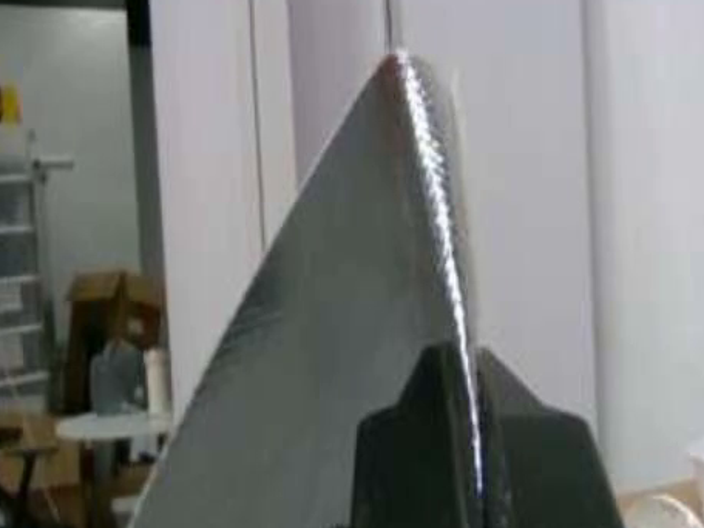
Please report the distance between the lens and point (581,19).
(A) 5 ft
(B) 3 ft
A
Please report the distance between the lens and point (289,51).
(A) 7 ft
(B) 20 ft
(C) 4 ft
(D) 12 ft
C
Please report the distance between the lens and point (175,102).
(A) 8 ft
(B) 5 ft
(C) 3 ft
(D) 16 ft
B
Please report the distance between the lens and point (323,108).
4 ft
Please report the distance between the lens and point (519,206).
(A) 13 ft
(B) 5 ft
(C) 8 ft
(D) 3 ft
B
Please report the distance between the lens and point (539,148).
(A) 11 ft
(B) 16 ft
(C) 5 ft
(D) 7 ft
C
